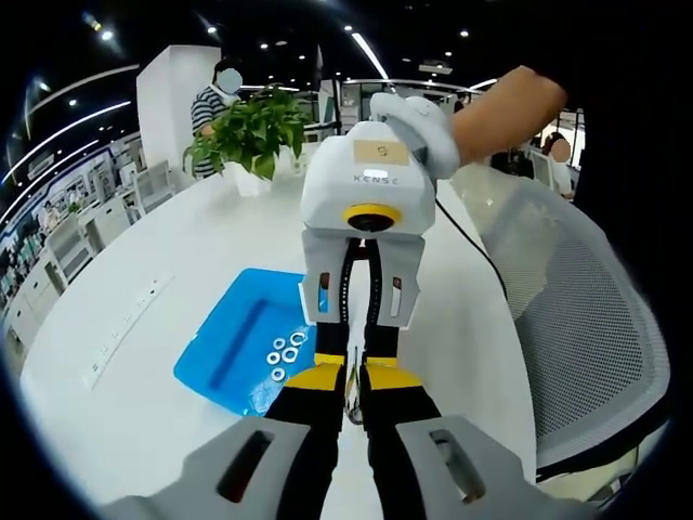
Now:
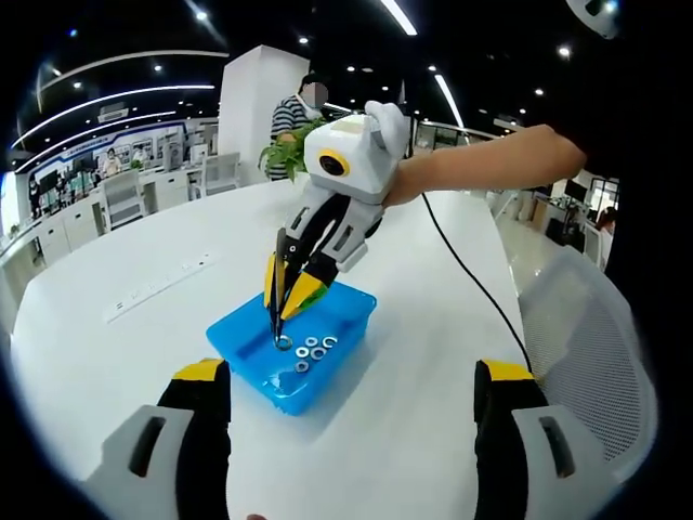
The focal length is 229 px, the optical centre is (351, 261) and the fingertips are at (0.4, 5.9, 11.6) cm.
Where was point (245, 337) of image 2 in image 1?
[214, 361]
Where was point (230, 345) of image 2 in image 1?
[201, 376]
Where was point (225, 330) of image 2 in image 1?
[192, 361]
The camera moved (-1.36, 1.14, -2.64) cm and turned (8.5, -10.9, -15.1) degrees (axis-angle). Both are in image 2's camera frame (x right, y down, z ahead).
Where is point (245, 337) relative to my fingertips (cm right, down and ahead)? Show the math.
Same point in image 1: (214, 361)
Lens distortion: large, but it mostly cancels out here
With the camera's turn undone = (214, 361) rotated by (-8.5, 10.9, 15.1) degrees = (237, 358)
Shift in y = 358 - 337 = 21 px
Pixels from centre = 358 - 261 = 97 px
Depth = (focal length × move down - pixels from centre × move ahead) / shift = (229 × 1.14 - 97 × (-2.64)) / 21 = (261.06 - (-256.08)) / 21 = 517.14 / 21 = 24.6 cm
Right of the camera ≈ -12.9 cm
Down from the camera ≈ 9.2 cm
Offset = (right, down, depth) - fingertips = (-12.9, 9.2, 24.6) - (0.4, 5.9, 11.6) = (-13.3, 3.3, 13.0) cm
Between the fingers? no
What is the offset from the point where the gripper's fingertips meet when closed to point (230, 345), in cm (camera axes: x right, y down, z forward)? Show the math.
Same point in image 1: (201, 376)
Lens distortion: too large to triangulate
Estimated depth ≈ 22.0 cm
Right of the camera ≈ -13.7 cm
Down from the camera ≈ 9.4 cm
Offset = (right, down, depth) - fingertips = (-13.7, 9.4, 22.0) - (0.4, 5.9, 11.6) = (-14.1, 3.5, 10.4) cm
Between the fingers? no
